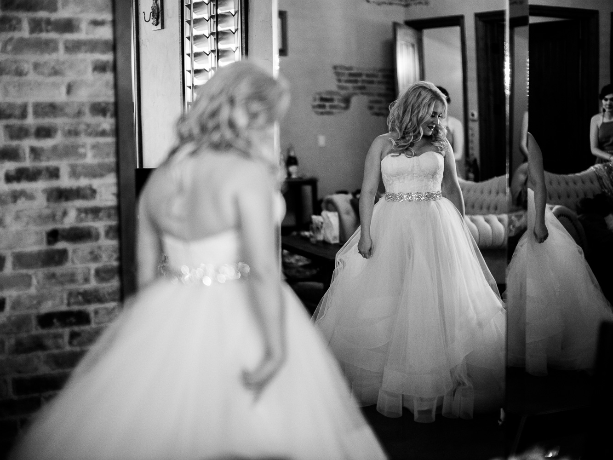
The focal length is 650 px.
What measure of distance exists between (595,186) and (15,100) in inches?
88.6

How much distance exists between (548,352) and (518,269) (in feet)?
1.29

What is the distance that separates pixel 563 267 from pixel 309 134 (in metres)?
5.88

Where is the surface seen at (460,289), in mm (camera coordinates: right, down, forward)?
(792, 306, 3341)

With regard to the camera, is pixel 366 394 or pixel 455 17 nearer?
pixel 366 394

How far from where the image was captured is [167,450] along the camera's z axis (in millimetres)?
1514

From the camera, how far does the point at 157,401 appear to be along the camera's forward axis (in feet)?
5.12

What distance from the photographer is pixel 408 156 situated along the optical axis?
3.55 meters

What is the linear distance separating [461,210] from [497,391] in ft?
3.47

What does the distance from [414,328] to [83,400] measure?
194 centimetres

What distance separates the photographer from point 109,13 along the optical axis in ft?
7.07

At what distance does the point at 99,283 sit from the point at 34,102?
64 centimetres

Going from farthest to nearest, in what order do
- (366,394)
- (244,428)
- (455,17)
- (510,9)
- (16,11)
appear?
(455,17) > (366,394) > (510,9) > (16,11) > (244,428)

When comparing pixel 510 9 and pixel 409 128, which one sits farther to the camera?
pixel 409 128

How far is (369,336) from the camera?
3344mm

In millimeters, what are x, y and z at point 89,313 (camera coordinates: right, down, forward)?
(-749, 288, 2225)

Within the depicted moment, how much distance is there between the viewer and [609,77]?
253 cm

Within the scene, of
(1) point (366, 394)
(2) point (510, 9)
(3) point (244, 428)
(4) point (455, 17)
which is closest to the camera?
(3) point (244, 428)

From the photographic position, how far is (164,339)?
64.5 inches

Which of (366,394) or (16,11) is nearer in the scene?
(16,11)

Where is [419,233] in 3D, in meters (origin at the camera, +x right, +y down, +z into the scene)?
(0.60, 0.02, 3.47)

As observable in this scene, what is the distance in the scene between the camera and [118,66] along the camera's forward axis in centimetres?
215

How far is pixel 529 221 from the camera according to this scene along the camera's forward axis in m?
2.71
